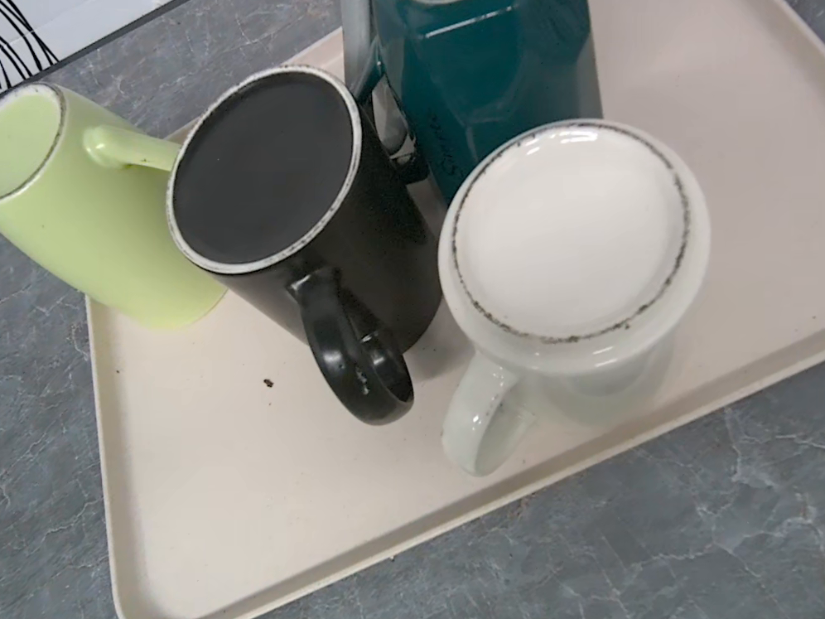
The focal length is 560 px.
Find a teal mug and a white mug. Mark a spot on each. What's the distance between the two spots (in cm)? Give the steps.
Teal mug: pixel (482, 7), depth ≈ 16.6 cm
White mug: pixel (576, 234), depth ≈ 16.7 cm
Difference across the image ≈ 7.0 cm
Depth difference = 16.7 - 16.6 = 0.1 cm
Straight-line distance = sqrt(difference across the image^2 + depth difference^2) = sqrt(7.0^2 + 0.1^2) = 7.0 cm
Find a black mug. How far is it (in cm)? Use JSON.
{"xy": [289, 203], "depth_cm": 18.7}
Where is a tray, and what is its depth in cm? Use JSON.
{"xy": [261, 493], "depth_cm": 26.7}
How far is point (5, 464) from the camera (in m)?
0.33
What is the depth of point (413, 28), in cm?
17.4
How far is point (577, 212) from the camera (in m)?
0.17
